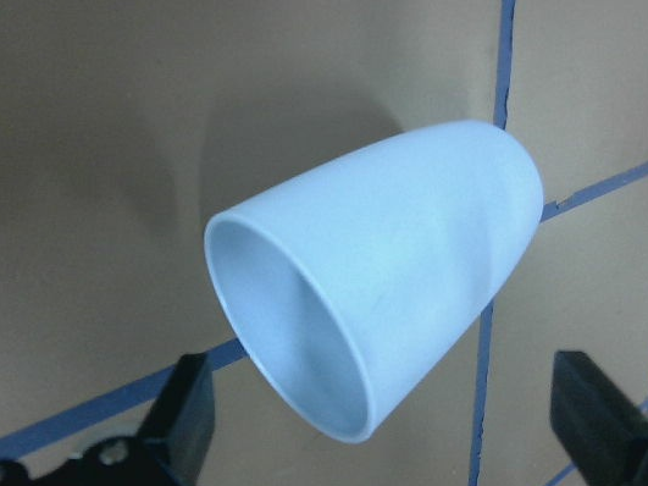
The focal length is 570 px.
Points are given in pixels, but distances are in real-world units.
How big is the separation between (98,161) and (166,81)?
0.031 metres

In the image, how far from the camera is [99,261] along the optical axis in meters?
0.178

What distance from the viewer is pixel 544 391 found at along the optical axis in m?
0.382

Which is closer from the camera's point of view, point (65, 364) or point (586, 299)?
point (65, 364)

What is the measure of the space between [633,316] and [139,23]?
1.346ft

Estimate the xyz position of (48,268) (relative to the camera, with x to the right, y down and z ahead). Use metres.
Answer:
(-0.081, 0.007, 0.170)

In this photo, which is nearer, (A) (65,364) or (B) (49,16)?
(B) (49,16)

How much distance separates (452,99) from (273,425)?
0.519ft

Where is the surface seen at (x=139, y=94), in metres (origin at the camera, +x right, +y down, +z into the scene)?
(-0.054, -0.044, 0.168)

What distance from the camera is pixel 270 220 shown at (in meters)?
0.147

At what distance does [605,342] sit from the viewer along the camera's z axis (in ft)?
1.360

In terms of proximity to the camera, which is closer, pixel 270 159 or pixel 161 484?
pixel 161 484

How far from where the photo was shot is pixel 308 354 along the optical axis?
0.195 m

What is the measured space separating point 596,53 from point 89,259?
0.870 feet

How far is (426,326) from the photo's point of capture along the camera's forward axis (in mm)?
159

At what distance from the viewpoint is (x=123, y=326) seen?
19.0cm

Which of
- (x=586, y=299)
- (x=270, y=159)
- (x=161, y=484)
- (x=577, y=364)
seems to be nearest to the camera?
(x=161, y=484)

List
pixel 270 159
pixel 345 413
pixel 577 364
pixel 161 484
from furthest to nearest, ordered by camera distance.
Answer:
1. pixel 270 159
2. pixel 345 413
3. pixel 577 364
4. pixel 161 484

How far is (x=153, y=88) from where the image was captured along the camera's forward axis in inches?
6.69

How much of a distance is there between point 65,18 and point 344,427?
0.139 m

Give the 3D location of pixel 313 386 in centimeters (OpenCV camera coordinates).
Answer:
(-0.4, 4.7, 19.0)

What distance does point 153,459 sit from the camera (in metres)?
0.101

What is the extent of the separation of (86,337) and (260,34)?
4.39 inches
